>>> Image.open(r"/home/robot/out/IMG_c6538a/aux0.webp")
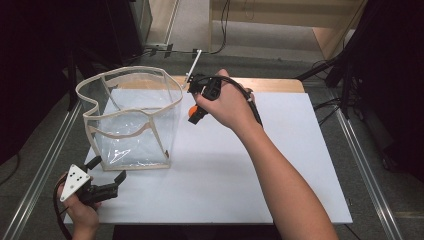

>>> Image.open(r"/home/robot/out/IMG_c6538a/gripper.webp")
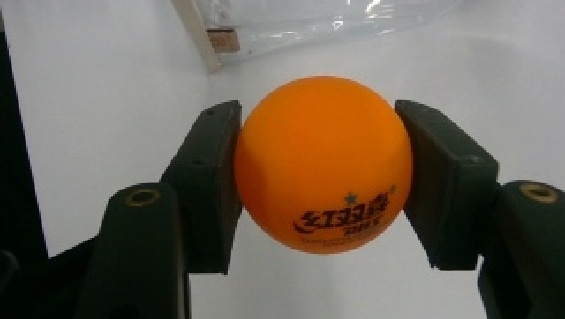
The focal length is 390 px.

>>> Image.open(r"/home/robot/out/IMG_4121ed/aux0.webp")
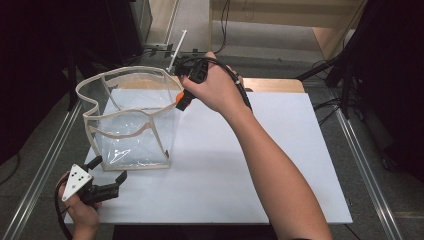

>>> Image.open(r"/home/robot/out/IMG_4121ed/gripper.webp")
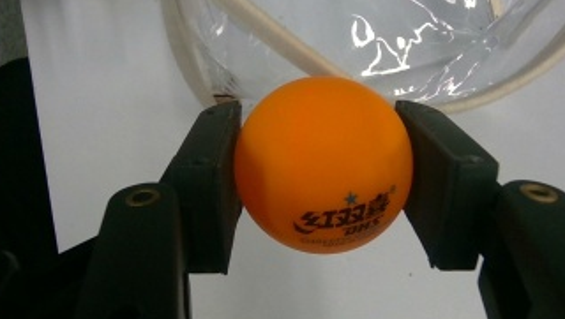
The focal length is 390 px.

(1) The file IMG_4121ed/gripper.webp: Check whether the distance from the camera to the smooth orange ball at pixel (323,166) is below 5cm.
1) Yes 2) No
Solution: 2
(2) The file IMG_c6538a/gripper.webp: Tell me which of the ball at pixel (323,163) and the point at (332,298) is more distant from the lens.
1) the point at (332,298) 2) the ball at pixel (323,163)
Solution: 1
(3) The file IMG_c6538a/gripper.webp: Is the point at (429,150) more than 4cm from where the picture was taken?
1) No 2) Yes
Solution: 2
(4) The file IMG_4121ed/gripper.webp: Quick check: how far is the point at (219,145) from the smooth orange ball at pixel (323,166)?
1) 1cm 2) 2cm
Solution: 2
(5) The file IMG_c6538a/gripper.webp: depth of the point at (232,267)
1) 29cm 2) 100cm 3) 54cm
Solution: 1
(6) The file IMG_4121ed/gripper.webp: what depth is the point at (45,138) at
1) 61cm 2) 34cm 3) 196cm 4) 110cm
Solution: 2
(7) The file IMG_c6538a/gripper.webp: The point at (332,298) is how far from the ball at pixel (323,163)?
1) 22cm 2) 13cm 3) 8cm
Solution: 1
